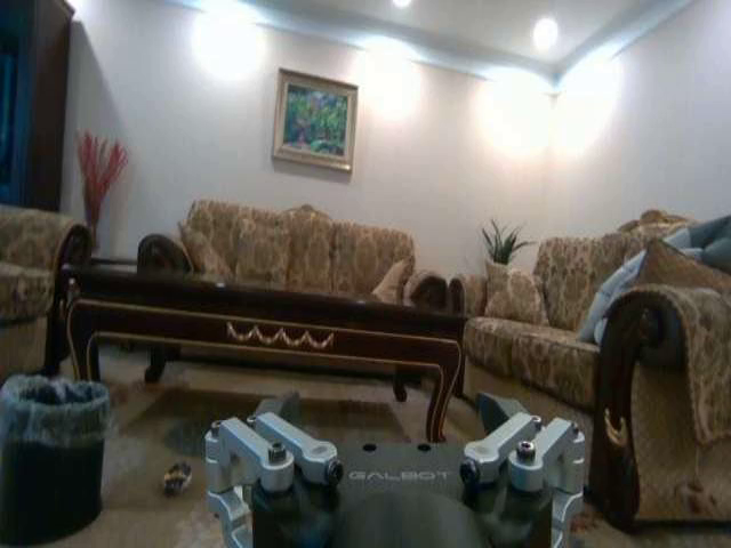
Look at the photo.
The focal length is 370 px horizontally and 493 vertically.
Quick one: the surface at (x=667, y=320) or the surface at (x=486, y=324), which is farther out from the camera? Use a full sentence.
Seen from the camera, of the surface at (x=486, y=324) and the surface at (x=667, y=320) the further one is the surface at (x=486, y=324).
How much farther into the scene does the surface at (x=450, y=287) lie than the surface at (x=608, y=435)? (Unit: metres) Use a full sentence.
Along the optical axis, the surface at (x=450, y=287) lies beyond the surface at (x=608, y=435) by 1.47 m.
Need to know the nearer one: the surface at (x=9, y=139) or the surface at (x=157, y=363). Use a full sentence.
Comparing the surface at (x=9, y=139) with the surface at (x=157, y=363), the nearer to the camera is the surface at (x=157, y=363).
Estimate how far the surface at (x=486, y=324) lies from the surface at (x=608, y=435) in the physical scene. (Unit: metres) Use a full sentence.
Between the surface at (x=608, y=435) and the surface at (x=486, y=324), the distance is 0.95 m.
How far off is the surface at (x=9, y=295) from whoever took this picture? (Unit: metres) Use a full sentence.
The estimated depth of the surface at (x=9, y=295) from the camera is 1.60 m.
